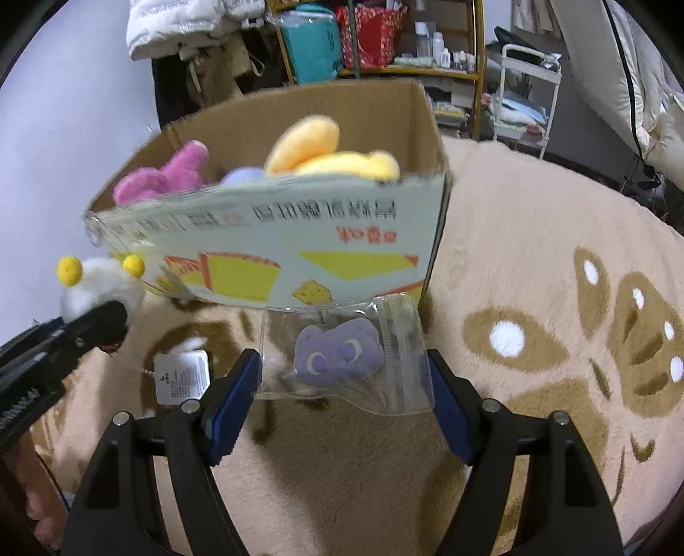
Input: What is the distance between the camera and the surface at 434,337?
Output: The depth of the surface at 434,337 is 163 mm.
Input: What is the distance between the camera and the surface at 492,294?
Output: The depth of the surface at 492,294 is 173 mm.
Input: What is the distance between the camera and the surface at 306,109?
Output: The depth of the surface at 306,109 is 184 mm.
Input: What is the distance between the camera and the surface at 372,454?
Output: The depth of the surface at 372,454 is 129 mm.
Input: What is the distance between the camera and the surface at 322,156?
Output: The depth of the surface at 322,156 is 105 mm.
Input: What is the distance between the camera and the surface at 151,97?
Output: The depth of the surface at 151,97 is 683 mm.
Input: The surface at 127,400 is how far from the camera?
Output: The camera is separated from the surface at 127,400 by 161 mm.
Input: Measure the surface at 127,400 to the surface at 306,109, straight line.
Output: The real-world distance between the surface at 127,400 and the surface at 306,109 is approximately 299 mm.
